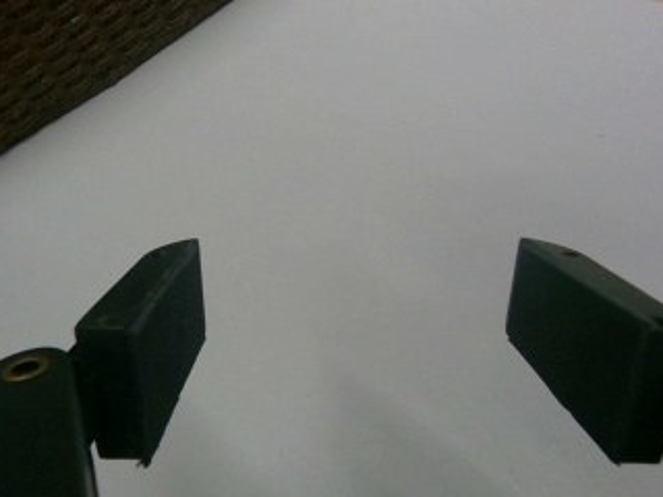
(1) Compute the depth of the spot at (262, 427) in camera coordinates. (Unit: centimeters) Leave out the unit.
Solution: 18.7
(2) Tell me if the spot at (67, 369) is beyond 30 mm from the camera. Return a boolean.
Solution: True
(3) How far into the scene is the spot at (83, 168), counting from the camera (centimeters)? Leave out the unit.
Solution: 30.8
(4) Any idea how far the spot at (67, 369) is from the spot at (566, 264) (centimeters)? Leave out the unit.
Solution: 8.8
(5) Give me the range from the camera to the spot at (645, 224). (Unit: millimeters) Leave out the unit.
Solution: 210
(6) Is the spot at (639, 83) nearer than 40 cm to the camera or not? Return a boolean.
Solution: True
